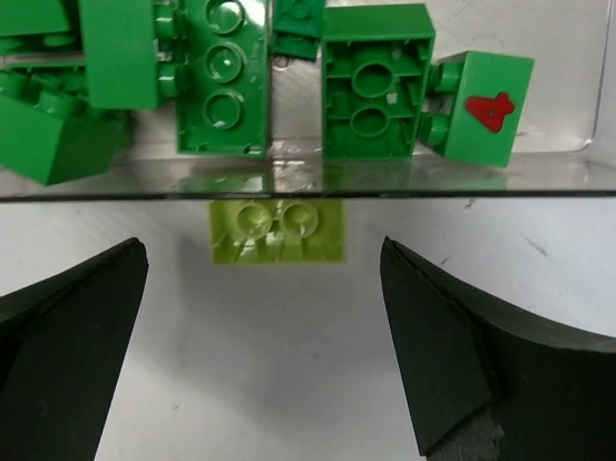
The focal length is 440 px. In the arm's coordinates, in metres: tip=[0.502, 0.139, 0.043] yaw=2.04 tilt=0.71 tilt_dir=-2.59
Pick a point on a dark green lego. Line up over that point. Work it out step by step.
Dark green lego: at (378, 48)
Spot straight below the gripper: (263, 245)
Gap right in the image ≈ 0.036 m
Gap up in the image ≈ 0.064 m
Image right, in the arm's axes = (cos(yaw), sin(yaw)) = (cos(2.04), sin(2.04)) = (-0.452, 0.892)
Image up, in the arm's axes = (-sin(yaw), cos(yaw)) = (-0.892, -0.452)
Move = gap right * image right + gap up * image up = 0.036 * (-0.452, 0.892) + 0.064 * (-0.892, -0.452) = (-0.073, 0.003) m
Target = tip + move = (0.502, 0.139) + (-0.073, 0.003) = (0.429, 0.142) m
Distance to move = sqrt((-0.073)^2 + 0.003^2) = 0.073 m
Lined up before the move (within 0.02 m)? 0.073 >= 0.02, so no
